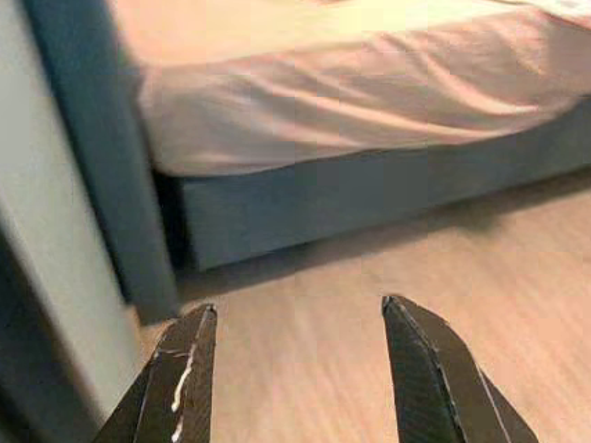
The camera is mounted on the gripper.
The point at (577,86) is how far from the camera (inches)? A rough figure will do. 40 in
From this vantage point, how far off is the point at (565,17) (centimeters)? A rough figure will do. 91 cm
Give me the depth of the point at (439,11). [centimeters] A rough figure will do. 90 cm
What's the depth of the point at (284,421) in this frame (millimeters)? 897 mm
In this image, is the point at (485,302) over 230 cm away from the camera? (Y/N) N
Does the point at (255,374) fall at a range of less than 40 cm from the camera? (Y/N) N
